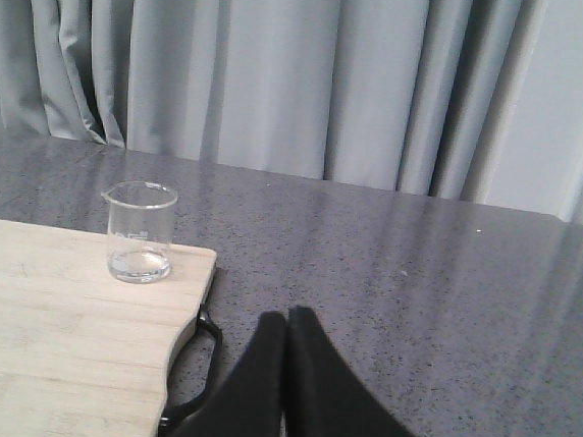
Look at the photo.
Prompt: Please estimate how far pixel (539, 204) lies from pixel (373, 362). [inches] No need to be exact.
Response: ~20 in

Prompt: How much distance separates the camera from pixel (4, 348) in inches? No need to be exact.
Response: ~11 in

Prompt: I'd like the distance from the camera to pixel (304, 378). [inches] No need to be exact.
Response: ~3 in

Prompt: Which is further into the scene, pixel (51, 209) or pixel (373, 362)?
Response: Pixel (51, 209)

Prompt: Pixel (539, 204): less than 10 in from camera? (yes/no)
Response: No

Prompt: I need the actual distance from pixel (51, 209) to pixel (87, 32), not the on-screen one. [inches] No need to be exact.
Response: ~12 in

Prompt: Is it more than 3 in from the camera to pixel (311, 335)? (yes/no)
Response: Yes

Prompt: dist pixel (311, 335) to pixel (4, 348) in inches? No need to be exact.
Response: ~10 in

